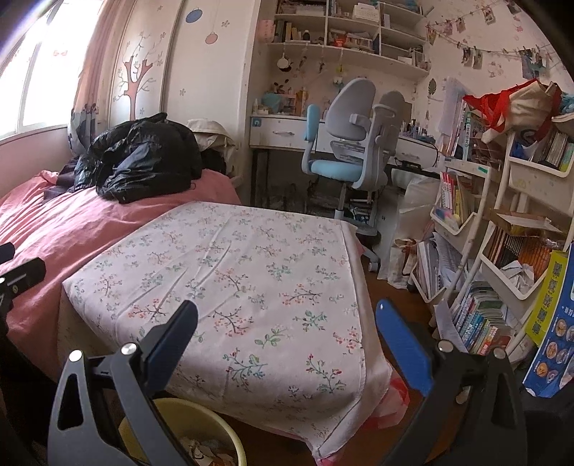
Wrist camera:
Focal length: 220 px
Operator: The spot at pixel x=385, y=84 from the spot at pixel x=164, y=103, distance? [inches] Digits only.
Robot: 69.3
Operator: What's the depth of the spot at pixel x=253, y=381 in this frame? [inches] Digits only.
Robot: 7.4
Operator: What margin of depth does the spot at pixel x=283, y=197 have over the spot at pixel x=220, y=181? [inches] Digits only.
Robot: 29.2
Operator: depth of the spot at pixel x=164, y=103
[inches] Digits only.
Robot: 45.9
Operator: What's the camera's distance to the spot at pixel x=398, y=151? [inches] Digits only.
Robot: 46.7
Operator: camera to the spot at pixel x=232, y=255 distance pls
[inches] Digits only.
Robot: 16.0
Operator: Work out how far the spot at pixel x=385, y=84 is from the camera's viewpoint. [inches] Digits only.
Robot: 54.6
